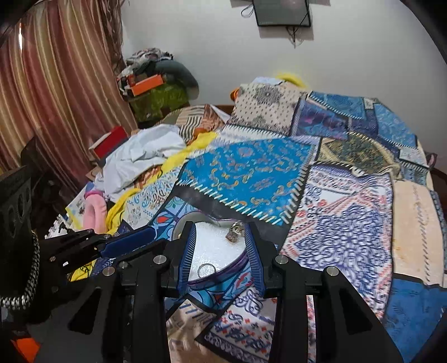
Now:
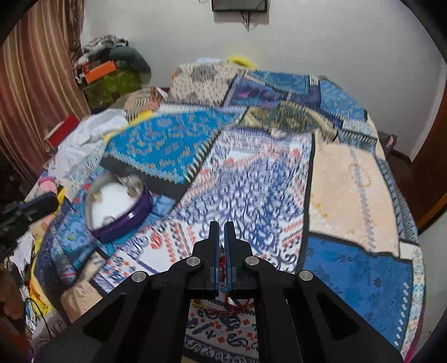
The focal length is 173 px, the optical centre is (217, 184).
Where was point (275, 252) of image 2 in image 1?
[373, 294]
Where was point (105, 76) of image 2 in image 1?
[152, 90]
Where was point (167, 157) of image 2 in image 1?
[260, 195]
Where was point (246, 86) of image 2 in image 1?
[311, 112]
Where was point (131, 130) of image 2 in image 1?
[210, 158]
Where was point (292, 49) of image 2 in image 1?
[339, 67]
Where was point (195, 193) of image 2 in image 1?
[298, 238]
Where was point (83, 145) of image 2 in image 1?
[136, 160]
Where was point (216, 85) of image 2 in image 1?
[283, 109]
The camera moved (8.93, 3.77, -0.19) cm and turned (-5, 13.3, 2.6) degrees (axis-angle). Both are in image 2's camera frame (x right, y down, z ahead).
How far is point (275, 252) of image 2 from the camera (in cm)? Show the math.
Same point in image 1: (373, 294)
Lens distortion: too large to triangulate
Depth by eye ≈ 13.9 cm
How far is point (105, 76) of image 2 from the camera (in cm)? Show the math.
Same point in image 1: (152, 90)
Lens distortion: too large to triangulate
Depth by eye ≈ 102.4 cm
